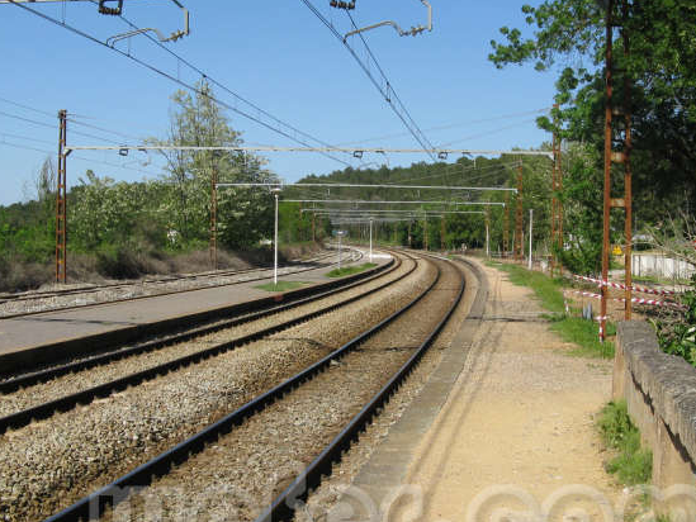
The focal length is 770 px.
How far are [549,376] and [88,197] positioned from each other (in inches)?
1553

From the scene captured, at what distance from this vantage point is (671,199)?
18066 millimetres

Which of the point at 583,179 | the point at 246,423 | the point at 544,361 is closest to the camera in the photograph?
the point at 246,423

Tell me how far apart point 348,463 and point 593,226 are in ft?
61.8

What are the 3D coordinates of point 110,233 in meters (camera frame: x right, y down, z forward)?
(-13.21, -1.53, 43.87)

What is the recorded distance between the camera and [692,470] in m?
4.46

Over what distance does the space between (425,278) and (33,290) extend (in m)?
20.2

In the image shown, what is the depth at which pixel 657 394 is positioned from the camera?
5.39 metres

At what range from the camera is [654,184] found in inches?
698

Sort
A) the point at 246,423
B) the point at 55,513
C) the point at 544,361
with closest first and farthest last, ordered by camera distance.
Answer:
1. the point at 55,513
2. the point at 246,423
3. the point at 544,361

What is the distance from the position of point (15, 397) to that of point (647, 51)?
1213 cm

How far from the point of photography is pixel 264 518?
19.0 ft

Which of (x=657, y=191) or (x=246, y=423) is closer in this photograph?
(x=246, y=423)

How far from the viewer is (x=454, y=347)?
1589cm

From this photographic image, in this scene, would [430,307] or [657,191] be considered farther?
[430,307]

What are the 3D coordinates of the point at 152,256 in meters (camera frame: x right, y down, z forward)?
(-10.90, -0.26, 43.89)

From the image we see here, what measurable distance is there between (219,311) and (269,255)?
37.7 meters

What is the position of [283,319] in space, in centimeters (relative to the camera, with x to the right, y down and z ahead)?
(-176, 161, 2125)

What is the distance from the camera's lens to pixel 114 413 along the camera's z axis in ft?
31.8

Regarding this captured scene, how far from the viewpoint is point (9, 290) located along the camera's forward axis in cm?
3033

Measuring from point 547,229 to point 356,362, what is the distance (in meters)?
56.2

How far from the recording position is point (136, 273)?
131 ft
